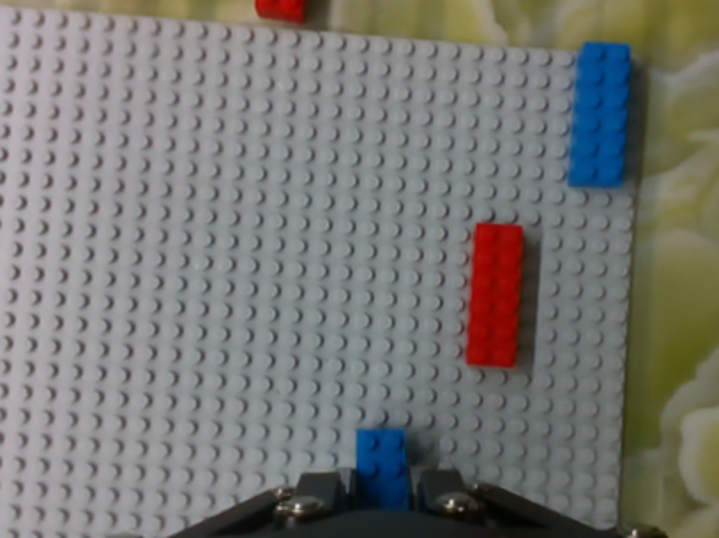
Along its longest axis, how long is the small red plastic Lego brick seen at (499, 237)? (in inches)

About 1.8 inches.

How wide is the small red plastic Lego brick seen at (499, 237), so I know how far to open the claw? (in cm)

About 1.6 centimetres.

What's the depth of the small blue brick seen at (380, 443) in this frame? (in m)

Roughly 0.248 metres from the viewpoint.

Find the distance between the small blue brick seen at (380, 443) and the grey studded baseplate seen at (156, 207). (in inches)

About 4.3 inches, straight-line.

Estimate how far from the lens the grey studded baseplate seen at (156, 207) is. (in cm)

Roughly 27.1 centimetres from the viewpoint.

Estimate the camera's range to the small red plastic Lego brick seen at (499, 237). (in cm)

Close to 26.4 centimetres.

